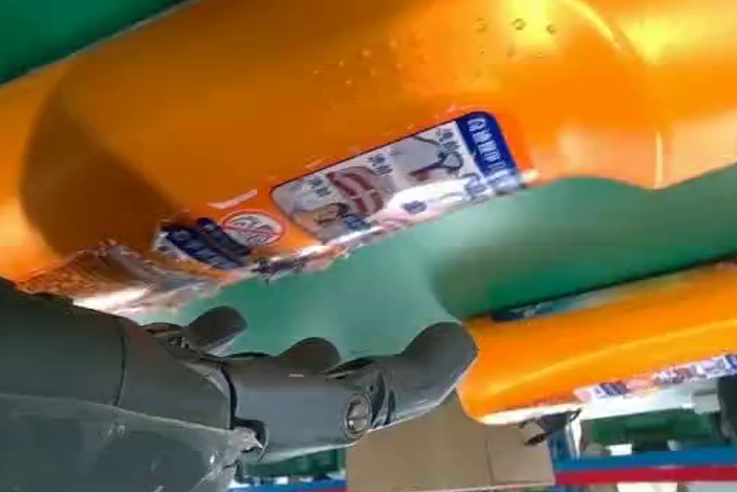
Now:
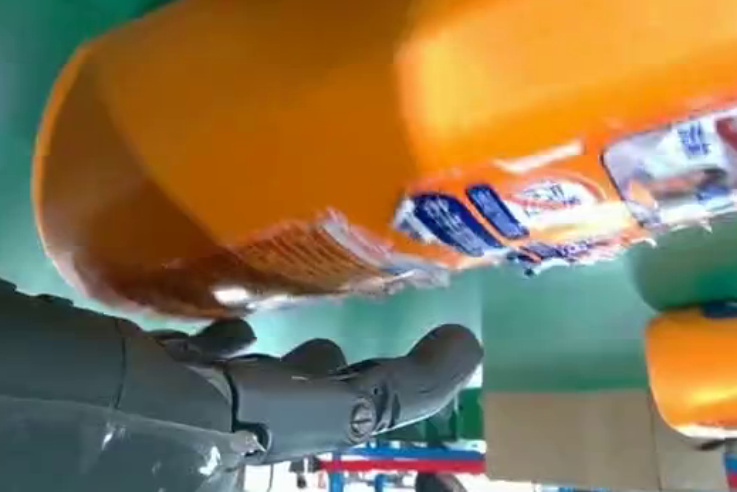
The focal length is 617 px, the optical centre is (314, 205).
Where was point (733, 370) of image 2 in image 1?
[512, 363]
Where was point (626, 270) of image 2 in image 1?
[429, 289]
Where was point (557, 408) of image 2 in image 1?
[406, 423]
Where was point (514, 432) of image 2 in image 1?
[371, 450]
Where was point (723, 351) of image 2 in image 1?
[504, 349]
